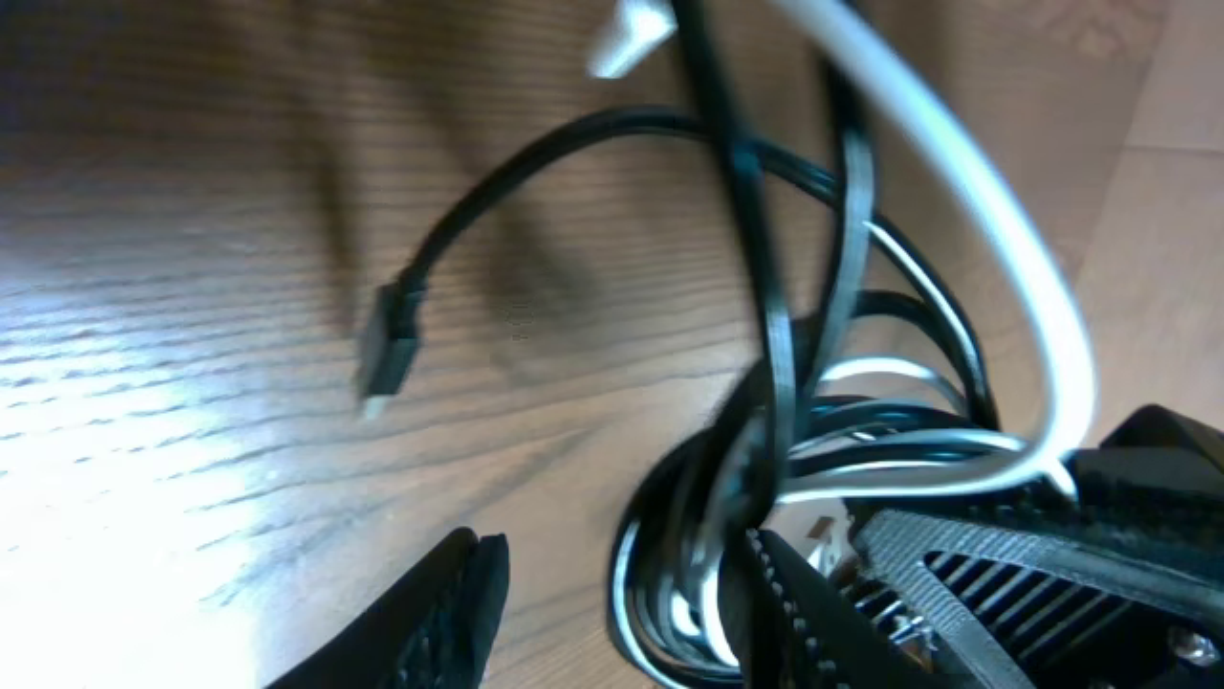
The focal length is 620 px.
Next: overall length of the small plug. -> 3.4 centimetres
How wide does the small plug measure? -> 1.3 centimetres
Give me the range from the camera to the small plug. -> 16.3 centimetres
